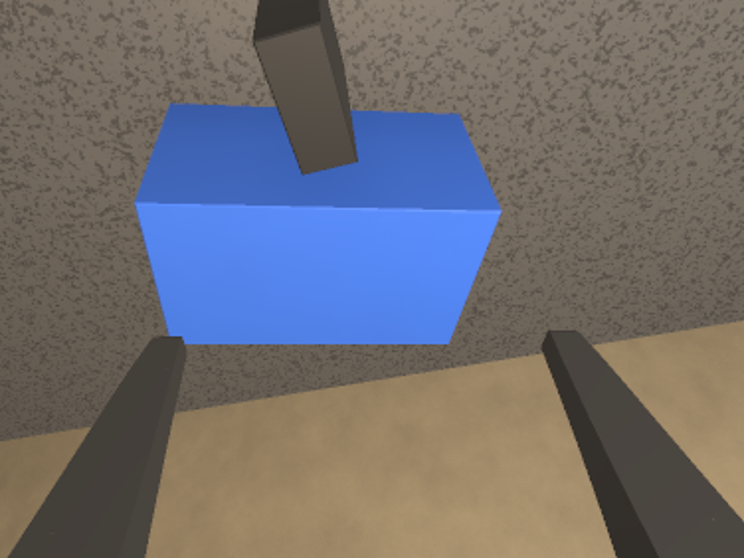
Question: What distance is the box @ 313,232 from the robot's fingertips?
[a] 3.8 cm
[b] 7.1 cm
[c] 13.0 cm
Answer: [c] 13.0 cm

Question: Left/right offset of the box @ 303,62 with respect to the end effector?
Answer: Left 1.6 cm.

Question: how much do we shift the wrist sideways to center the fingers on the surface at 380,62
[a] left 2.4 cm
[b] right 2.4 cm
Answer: [b] right 2.4 cm

